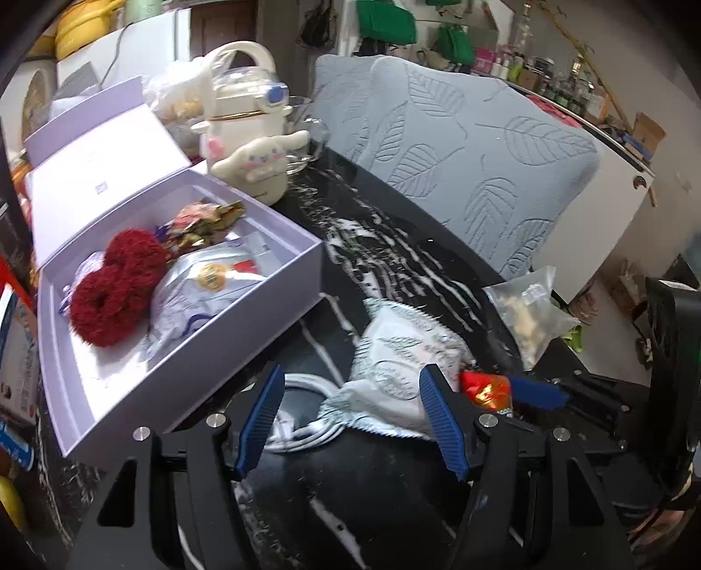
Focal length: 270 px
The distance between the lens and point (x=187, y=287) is 15.3 centimeters.
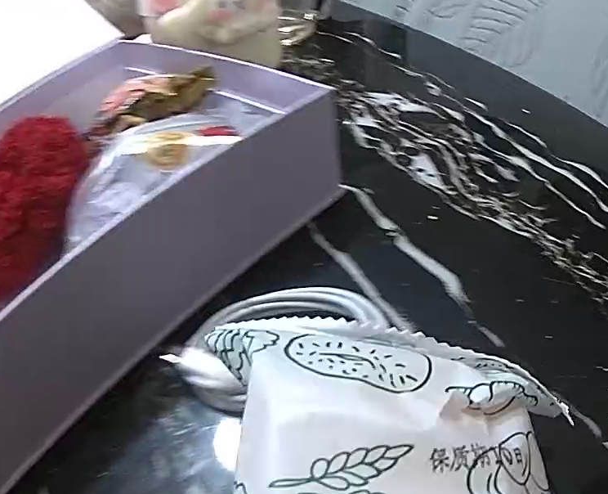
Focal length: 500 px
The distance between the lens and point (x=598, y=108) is 38.2 centimeters.
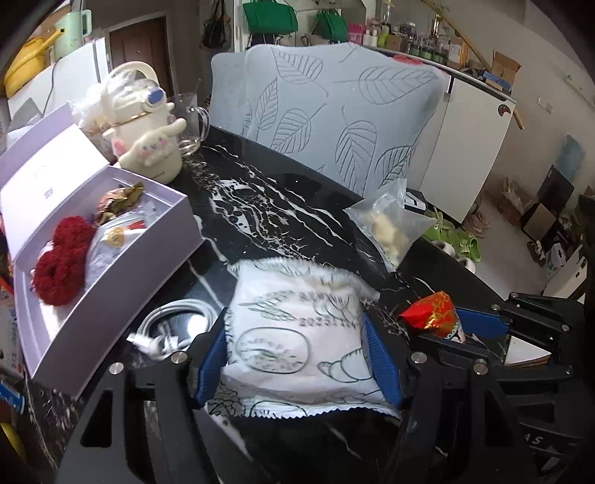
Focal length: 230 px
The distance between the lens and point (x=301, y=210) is 25.6 centimeters.
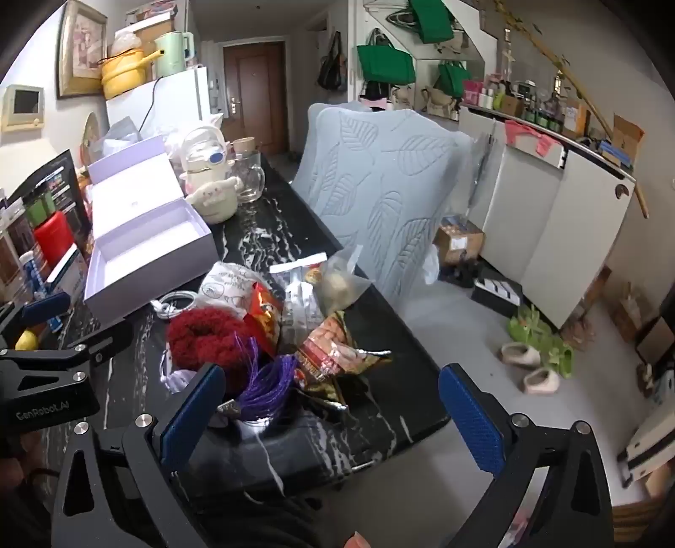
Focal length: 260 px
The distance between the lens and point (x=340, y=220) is 58.0 centimeters.
